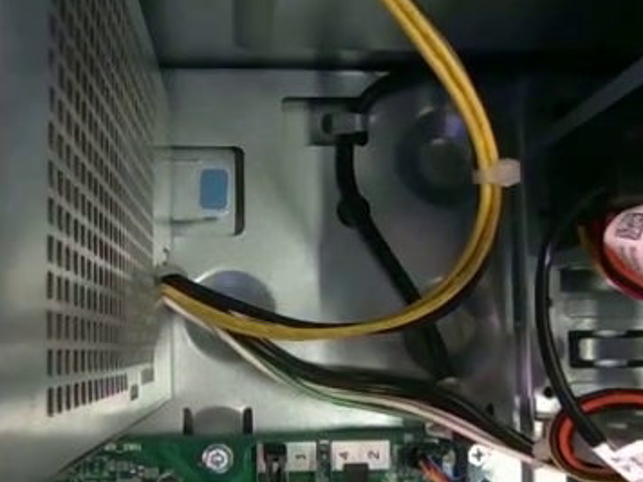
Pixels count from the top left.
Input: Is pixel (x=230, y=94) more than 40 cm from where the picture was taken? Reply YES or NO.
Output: NO
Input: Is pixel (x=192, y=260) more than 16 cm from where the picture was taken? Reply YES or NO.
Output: YES
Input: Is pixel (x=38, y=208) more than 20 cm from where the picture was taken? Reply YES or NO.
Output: NO
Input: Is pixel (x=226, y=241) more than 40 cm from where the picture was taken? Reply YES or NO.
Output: NO
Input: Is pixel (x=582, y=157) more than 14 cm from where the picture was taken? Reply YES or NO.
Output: YES
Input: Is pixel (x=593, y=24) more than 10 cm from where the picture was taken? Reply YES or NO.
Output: YES
